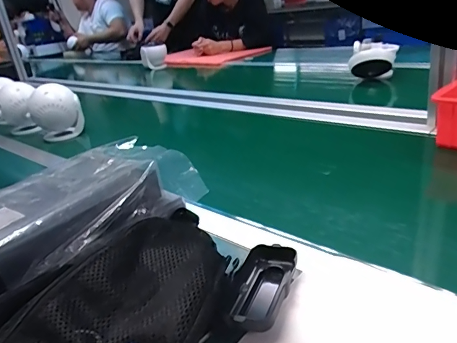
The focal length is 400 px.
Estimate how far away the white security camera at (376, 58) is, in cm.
110.3
